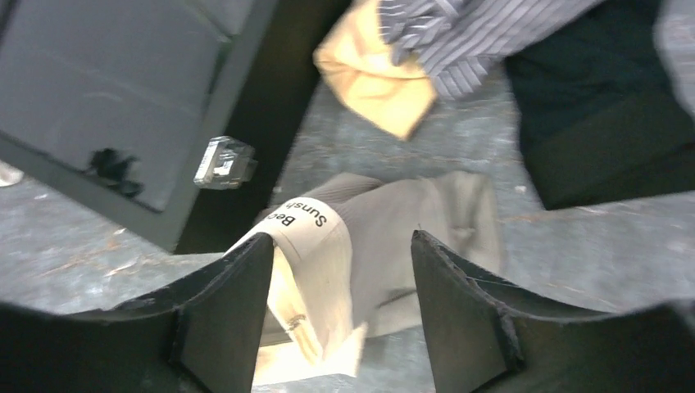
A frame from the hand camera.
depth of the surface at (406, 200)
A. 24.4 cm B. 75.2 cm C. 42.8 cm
A
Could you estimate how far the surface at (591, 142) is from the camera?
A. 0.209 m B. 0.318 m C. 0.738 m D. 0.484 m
A
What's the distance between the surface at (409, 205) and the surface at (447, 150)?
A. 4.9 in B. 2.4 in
B
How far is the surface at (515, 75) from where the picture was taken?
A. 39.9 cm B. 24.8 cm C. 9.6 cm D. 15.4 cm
B
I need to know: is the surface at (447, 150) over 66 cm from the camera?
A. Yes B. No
B
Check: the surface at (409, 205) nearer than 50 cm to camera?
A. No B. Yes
B
